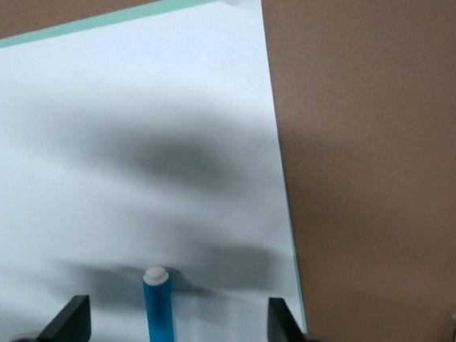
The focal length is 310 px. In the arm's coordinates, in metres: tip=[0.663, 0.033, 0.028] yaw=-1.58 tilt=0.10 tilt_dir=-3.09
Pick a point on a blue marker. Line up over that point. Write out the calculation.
Blue marker: pixel (156, 281)
Going straight down, the gripper lands at: (184, 279)
Error right in the picture ≈ -0.016 m
Error up in the picture ≈ 0.005 m
Picture right, in the arm's axes = (cos(yaw), sin(yaw)) = (cos(-1.58), sin(-1.58)) = (-0.009, -1.000)
Picture up, in the arm's axes = (-sin(yaw), cos(yaw)) = (1.000, -0.009)
Move = error right * picture right + error up * picture up = -0.016 * (-0.009, -1.000) + 0.005 * (1.000, -0.009) = (0.005, 0.016) m
New position = tip + move = (0.663, 0.033) + (0.005, 0.016) = (0.668, 0.049) m
Length of the move = sqrt(0.005^2 + 0.016^2) = 0.017 m
Lined up before moving (within 0.02 m)? 0.017 < 0.02, so yes
